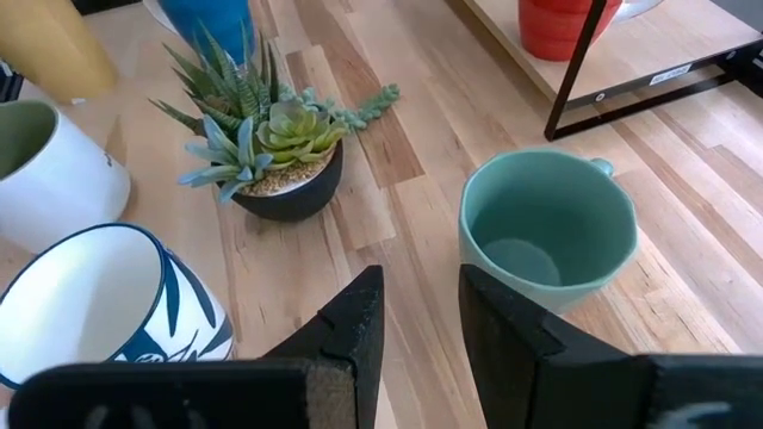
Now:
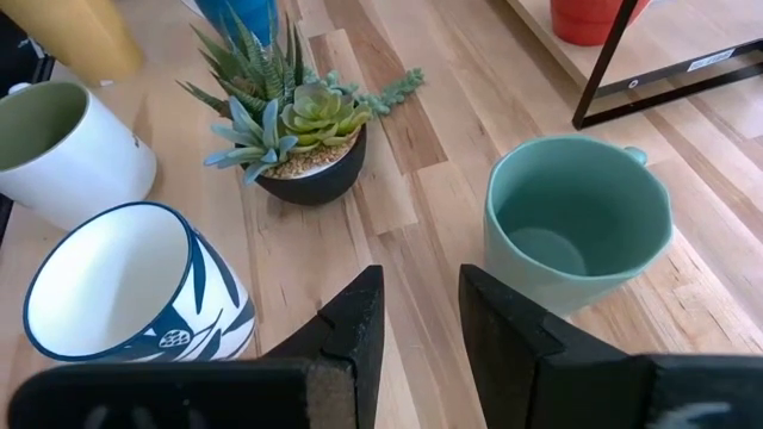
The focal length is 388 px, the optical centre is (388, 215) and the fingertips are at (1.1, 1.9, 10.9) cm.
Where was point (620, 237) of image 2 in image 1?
[591, 246]
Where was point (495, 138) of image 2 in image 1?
[471, 152]
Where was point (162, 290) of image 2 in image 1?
[133, 313]
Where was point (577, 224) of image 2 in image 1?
[550, 234]
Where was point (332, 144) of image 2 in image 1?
[308, 161]
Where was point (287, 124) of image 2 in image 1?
[263, 142]
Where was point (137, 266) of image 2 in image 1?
[108, 290]
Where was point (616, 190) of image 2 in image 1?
[585, 200]
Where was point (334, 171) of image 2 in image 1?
[311, 187]
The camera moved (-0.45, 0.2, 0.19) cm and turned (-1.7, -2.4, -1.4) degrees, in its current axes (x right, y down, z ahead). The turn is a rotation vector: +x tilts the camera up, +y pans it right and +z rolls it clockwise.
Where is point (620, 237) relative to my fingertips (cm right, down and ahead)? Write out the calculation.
In image 1: (591, 246)
Lens distortion: small
Corrected for the turn = (591, 246) rotated by (1.7, 2.4, 1.4) degrees = (611, 240)
Disparity in x = 611 - 620 = -9 px, too small to triangulate
Estimated depth ≈ 22.2 cm
Right of the camera = (x - centre x) · depth / focal length = (620 - 388) · 22.2 / 388 = 13.3 cm
Down from the camera = (y - centre y) · depth / focal length = (237 - 215) · 22.2 / 388 = 1.3 cm
Offset = (right, down, depth) - fingertips = (13.3, 1.3, 22.2) - (1.1, 1.9, 10.9) = (12.2, -0.6, 11.3) cm
Between the fingers? no
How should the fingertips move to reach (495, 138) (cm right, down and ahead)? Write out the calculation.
In image 1: (471, 152)
Lens distortion: small
Corrected for the turn = (471, 152) rotated by (1.7, 2.4, 1.4) degrees = (490, 142)
Disparity in x = 490 - 495 = -5 px, too small to triangulate
Estimated depth ≈ 34.4 cm
Right of the camera = (x - centre x) · depth / focal length = (495 - 388) · 34.4 / 388 = 9.5 cm
Down from the camera = (y - centre y) · depth / focal length = (138 - 215) · 34.4 / 388 = -6.8 cm
Offset = (right, down, depth) - fingertips = (9.5, -6.8, 34.4) - (1.1, 1.9, 10.9) = (8.4, -8.7, 23.5) cm
Between the fingers? no
